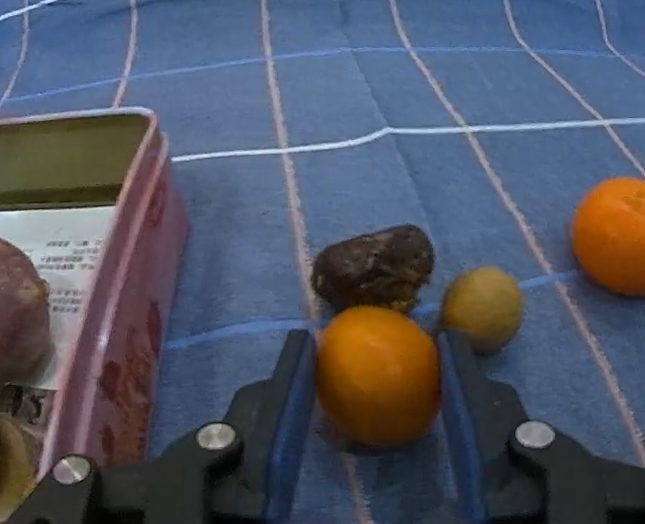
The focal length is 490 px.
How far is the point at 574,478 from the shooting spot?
6.5 cm

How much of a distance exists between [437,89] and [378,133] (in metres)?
0.058

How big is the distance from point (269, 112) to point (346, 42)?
0.088m

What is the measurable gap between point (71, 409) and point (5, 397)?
0.069 metres

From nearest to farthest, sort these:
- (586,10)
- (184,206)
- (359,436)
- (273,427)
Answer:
(273,427)
(359,436)
(184,206)
(586,10)

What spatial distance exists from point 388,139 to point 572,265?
10.1 centimetres

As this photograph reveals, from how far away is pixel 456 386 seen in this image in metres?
0.096

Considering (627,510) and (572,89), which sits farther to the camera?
(572,89)

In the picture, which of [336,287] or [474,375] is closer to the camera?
[474,375]

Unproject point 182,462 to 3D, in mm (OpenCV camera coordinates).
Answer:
(-24, 34, 76)

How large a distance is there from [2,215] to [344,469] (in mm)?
179

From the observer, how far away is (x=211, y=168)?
20.7cm

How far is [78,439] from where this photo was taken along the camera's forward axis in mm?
92

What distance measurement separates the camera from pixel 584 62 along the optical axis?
28.6 cm

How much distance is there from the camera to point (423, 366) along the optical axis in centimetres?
11.5

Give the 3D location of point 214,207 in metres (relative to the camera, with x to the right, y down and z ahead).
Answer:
(-0.044, -0.021, 0.191)

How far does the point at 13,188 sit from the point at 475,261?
198 mm

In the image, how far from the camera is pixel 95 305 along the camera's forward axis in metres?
0.108

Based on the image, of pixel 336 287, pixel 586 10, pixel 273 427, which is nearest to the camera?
pixel 273 427

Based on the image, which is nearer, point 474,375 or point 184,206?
point 474,375

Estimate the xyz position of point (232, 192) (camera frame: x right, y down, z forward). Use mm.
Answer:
(-37, -28, 197)

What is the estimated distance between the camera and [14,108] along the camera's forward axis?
0.815ft

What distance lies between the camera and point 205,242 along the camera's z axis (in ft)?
0.591
